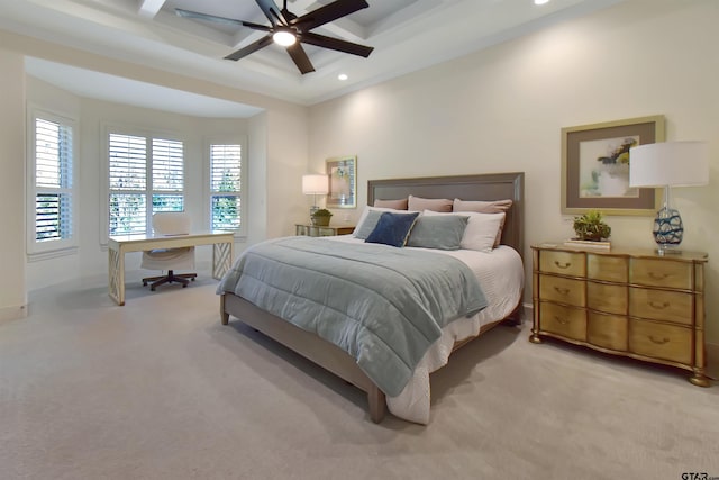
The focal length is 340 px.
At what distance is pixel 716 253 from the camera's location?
8.25 ft

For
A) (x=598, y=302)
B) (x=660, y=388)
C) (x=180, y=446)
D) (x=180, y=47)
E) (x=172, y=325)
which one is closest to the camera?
(x=180, y=446)

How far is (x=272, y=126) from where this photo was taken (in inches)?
221

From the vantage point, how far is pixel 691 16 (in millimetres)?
2576

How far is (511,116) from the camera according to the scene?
139 inches

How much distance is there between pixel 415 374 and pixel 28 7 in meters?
4.50

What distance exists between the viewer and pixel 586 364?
253 cm

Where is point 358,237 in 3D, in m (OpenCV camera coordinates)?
(-0.01, -0.03, 3.90)

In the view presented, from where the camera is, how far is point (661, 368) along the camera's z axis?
2.46 m

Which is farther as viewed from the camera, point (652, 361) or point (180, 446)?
point (652, 361)

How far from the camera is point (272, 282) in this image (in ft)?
8.73

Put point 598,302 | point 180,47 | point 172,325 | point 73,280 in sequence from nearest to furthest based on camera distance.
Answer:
point 598,302, point 172,325, point 180,47, point 73,280

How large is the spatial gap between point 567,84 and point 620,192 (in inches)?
43.2

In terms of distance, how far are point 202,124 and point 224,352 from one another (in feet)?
15.9

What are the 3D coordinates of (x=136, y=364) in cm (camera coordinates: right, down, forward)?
(-161, 90, 248)

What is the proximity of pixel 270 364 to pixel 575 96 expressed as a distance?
3.48 meters

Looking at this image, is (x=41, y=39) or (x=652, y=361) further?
(x=41, y=39)

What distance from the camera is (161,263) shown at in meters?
4.63

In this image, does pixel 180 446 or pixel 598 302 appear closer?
pixel 180 446

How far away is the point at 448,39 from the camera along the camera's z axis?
12.1ft

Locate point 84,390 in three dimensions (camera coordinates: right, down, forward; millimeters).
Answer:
(-1691, 927, 2119)

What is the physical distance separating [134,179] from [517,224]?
563 centimetres

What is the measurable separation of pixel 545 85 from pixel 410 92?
166cm
